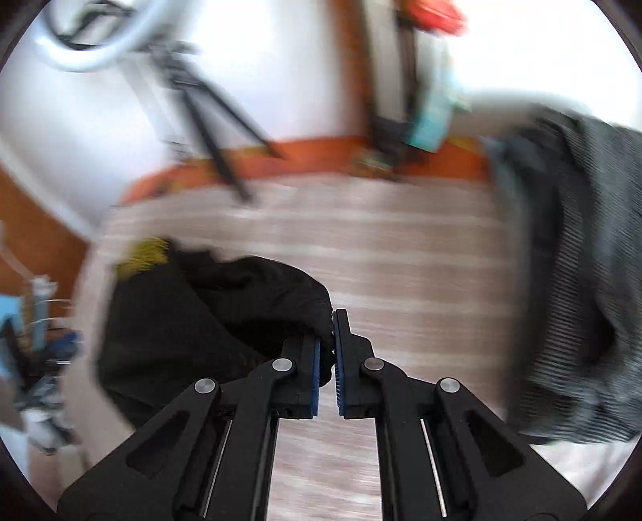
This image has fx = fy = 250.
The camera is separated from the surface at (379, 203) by 227 mm.
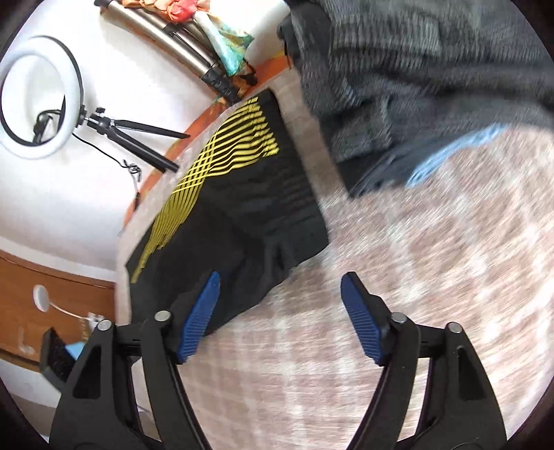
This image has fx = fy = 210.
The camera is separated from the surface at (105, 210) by 595 mm.
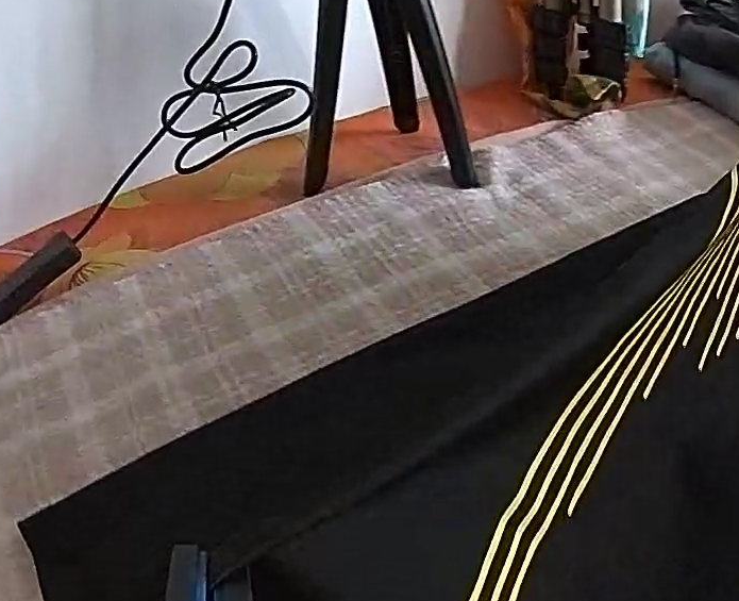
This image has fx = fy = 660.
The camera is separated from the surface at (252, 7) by 378 mm.
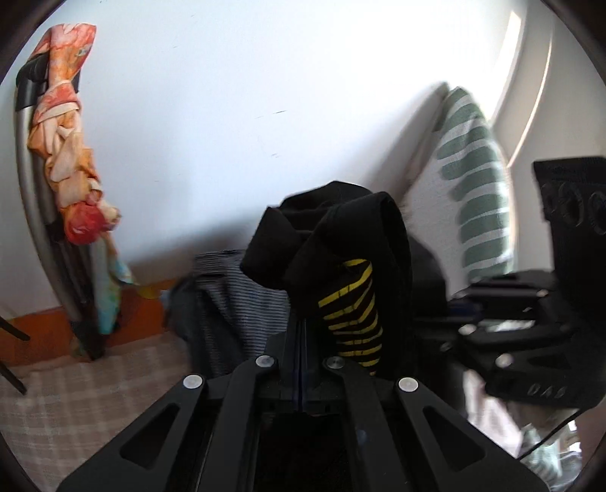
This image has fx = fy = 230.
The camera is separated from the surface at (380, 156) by 353 mm.
